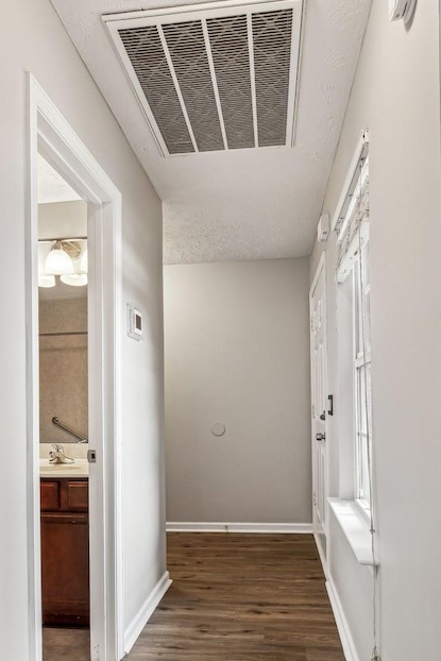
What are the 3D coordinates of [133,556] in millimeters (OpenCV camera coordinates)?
(-429, 1113, 2523)

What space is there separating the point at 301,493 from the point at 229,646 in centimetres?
235

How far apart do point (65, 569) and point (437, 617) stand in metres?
2.20

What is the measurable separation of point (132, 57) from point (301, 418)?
330 centimetres

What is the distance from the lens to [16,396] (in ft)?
4.79

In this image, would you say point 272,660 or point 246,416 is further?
point 246,416

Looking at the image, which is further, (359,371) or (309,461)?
(309,461)

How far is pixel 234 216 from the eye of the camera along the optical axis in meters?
3.81

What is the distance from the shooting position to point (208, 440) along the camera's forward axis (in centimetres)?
476

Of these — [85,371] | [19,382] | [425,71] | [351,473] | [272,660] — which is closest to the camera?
[425,71]

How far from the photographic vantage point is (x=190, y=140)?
8.97ft

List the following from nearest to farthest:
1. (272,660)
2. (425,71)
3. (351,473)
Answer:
(425,71) < (272,660) < (351,473)

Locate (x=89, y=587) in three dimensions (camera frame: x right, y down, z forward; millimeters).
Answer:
(-628, 1232, 2443)

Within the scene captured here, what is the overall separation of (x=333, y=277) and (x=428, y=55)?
75.8 inches

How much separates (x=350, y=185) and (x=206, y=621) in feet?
7.24

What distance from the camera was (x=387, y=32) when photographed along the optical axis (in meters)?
1.61

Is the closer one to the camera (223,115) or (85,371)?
(223,115)

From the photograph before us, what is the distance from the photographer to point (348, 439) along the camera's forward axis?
2.75m

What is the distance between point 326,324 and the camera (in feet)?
10.6

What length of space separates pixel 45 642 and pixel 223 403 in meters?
2.64

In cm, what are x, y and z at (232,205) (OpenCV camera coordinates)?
(8, -80, 362)

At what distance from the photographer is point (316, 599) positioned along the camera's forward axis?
2.91m

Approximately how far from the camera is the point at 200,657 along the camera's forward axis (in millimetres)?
2233
